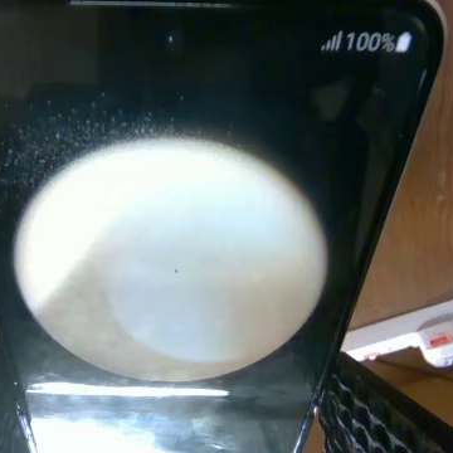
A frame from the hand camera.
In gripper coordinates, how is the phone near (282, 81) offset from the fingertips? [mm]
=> right: 16 mm, then up: 66 mm, then back: 12 mm
